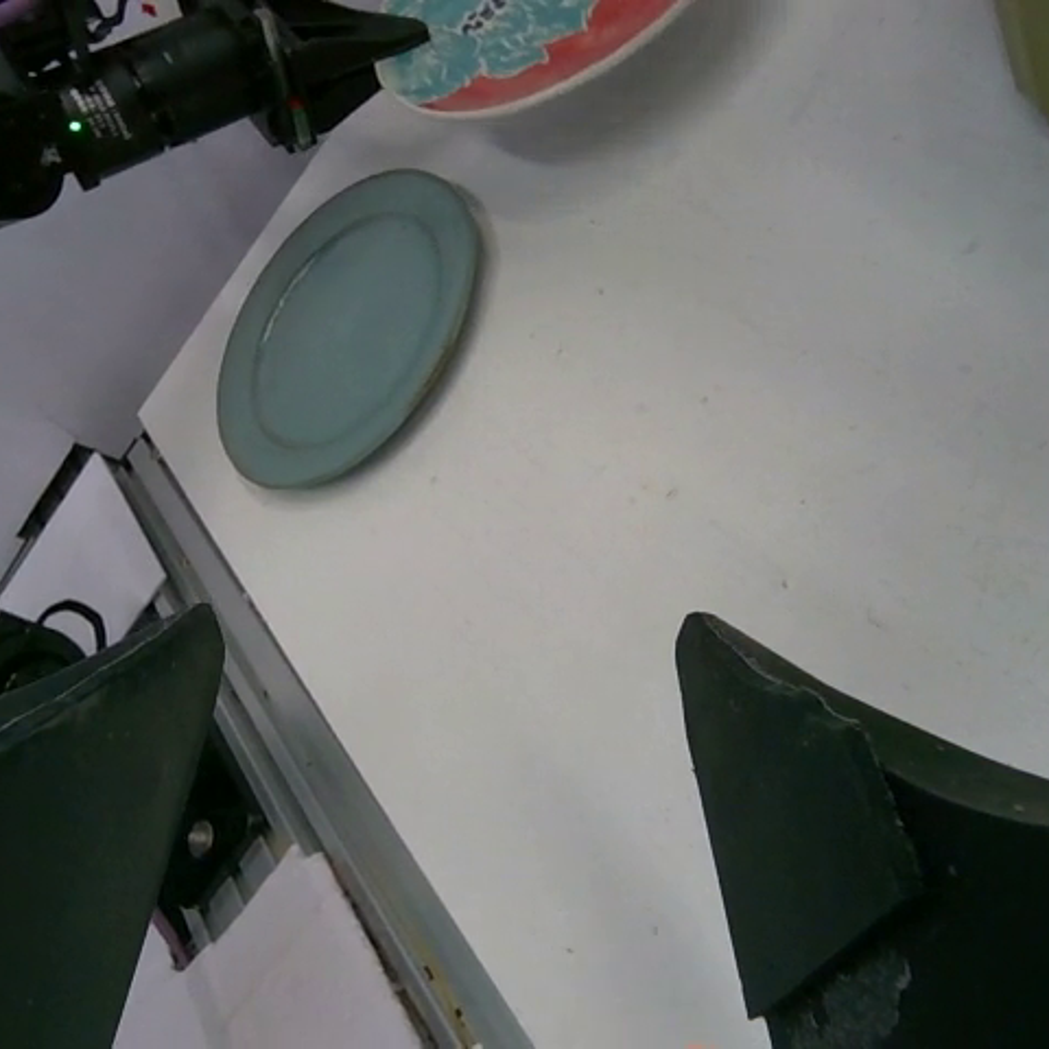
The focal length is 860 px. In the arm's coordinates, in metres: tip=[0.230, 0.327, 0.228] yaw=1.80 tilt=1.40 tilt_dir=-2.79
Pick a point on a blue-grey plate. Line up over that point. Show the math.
Blue-grey plate: at (348, 322)
Going straight down, the gripper lands at: (813, 802)
Offset right in the picture ≈ -0.235 m
Offset up in the picture ≈ 0.318 m
Picture right, in the arm's axes = (cos(yaw), sin(yaw)) = (cos(1.80), sin(1.80)) = (-0.227, 0.974)
Picture up, in the arm's axes = (-sin(yaw), cos(yaw)) = (-0.974, -0.227)
Move = offset right × picture right + offset up × picture up = -0.235 × (-0.227, 0.974) + 0.318 × (-0.974, -0.227) = (-0.256, -0.301) m
Target = tip + move = (0.230, 0.327) + (-0.256, -0.301) = (-0.026, 0.026) m
Distance to move = √((-0.256)² + (-0.301)²) = 0.395 m
Lined up before moving (within 0.02 m)? 0.395 ≥ 0.02, so no
